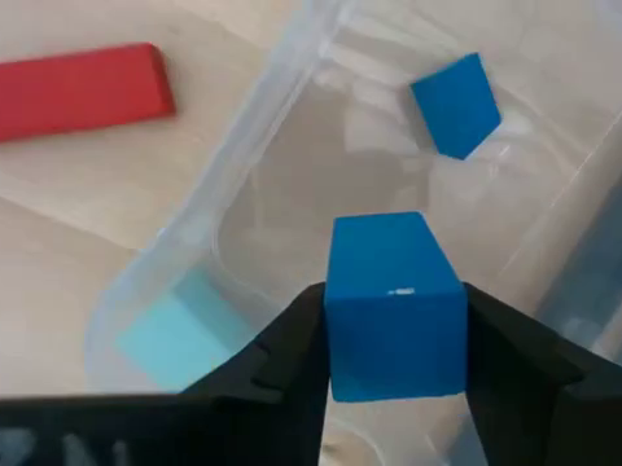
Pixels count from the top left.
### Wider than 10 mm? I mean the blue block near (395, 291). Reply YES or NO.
YES

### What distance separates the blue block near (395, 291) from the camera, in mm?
83

